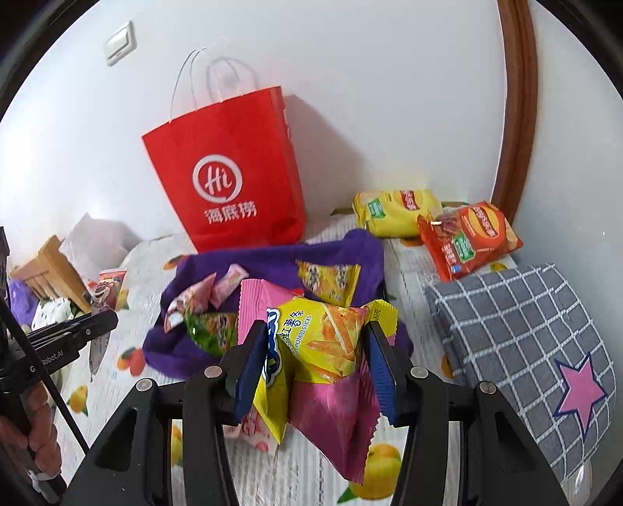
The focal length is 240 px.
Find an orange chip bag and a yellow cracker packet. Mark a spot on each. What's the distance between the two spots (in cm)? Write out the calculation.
Orange chip bag: at (466, 238), depth ≈ 31.5 cm
Yellow cracker packet: at (331, 283), depth ≈ 30.3 cm
Offset in the image plane ≈ 22.0 cm
Depth offset = 31.5 - 30.3 = 1.2 cm
Distance = sqrt(offset in the image plane^2 + depth offset^2) = sqrt(22.0^2 + 1.2^2) = 22.0 cm
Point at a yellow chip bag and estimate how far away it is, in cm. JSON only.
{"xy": [388, 213], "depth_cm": 39.3}
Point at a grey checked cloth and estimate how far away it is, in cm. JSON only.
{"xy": [509, 327], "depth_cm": 22.1}
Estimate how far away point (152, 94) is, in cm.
30.4
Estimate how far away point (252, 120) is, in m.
0.28
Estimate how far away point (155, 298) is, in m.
0.38
